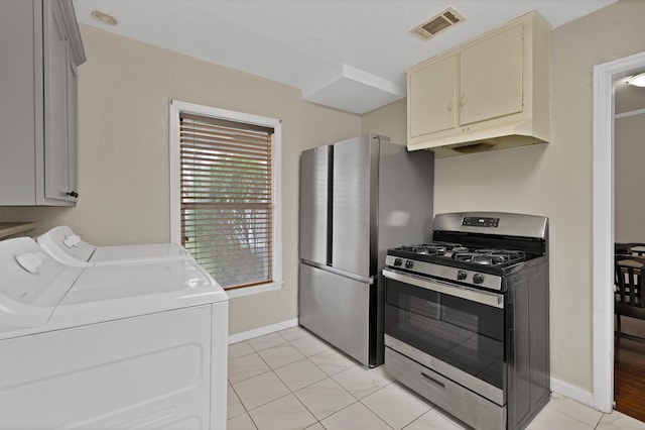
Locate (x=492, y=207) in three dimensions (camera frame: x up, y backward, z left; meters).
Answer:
(0.06, -2.38, -1.33)

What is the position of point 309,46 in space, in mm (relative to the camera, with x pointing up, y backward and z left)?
(1303, -2361, 98)

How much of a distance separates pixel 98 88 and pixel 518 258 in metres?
3.08

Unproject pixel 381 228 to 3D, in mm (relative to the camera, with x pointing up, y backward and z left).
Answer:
(-109, -2426, -470)

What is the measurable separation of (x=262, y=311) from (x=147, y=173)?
1634 millimetres

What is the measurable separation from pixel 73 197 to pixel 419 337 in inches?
93.7

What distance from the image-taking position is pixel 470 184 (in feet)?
8.32

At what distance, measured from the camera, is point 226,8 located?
1903 millimetres

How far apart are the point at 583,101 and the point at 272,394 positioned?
280 cm

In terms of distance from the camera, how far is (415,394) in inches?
82.8

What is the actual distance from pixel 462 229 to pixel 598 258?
0.84 meters

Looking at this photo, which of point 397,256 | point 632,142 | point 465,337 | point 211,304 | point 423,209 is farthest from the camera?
point 632,142

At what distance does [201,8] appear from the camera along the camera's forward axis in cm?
192

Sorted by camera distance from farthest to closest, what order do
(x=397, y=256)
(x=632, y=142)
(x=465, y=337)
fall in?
(x=632, y=142) → (x=397, y=256) → (x=465, y=337)

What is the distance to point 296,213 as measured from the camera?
3248 mm

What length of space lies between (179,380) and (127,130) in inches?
80.2

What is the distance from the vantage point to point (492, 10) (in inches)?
74.3

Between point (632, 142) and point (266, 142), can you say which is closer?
point (266, 142)

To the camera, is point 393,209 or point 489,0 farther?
point 393,209

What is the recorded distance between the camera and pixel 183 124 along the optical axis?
2.60 meters

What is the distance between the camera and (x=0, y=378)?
0.77 m

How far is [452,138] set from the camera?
88.0 inches

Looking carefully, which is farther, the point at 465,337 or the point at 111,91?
the point at 111,91
